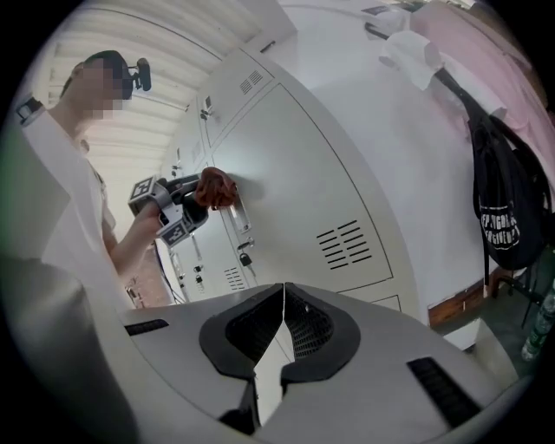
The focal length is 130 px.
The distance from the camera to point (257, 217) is 10.2 inches.
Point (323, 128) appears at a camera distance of 6.9 inches.
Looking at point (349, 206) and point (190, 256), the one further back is point (190, 256).
